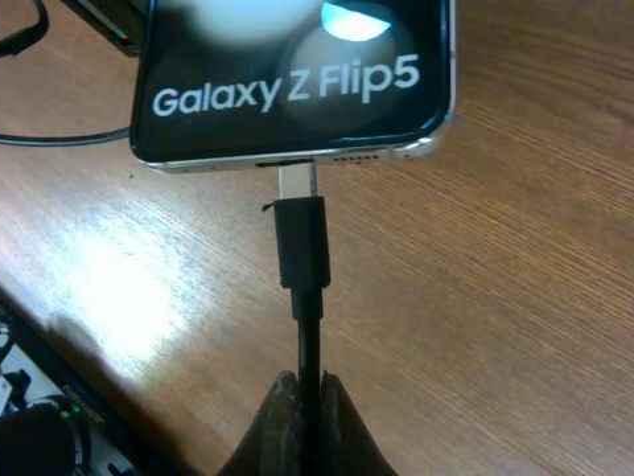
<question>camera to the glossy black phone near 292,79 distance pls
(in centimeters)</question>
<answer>8.7 cm</answer>
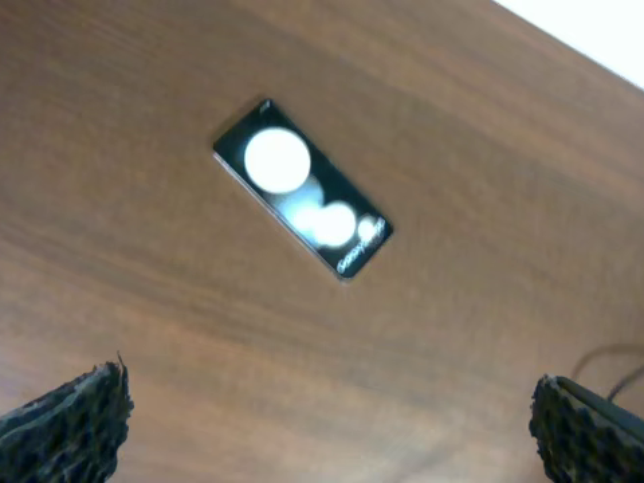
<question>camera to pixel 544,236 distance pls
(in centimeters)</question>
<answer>43.2 cm</answer>
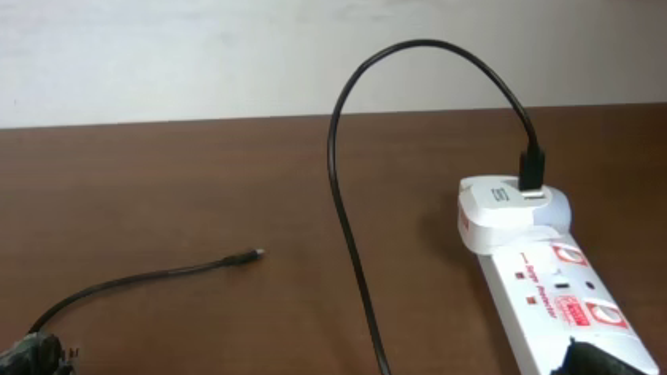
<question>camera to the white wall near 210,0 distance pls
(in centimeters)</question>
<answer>56.0 cm</answer>
